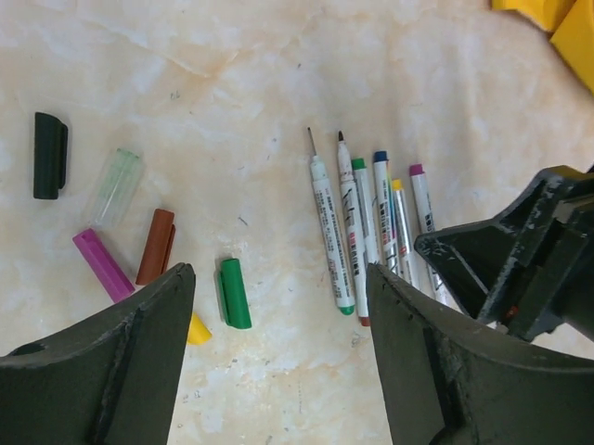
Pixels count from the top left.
quick check: the yellow cap located at (200, 334) left or right of the tool tip left
Gripper aimed at the purple cap located at (112, 278), within 4 cm? (yes/no) No.
How far in front of the end effector tip, along its axis, is the yellow cap located at (200, 334)? In cm, please. Digits only. 1.5
How much lateral travel brings the tool tip in line with the green cap located at (230, 275)? In cm, please. Digits only. Use signs: + is right. -2.9
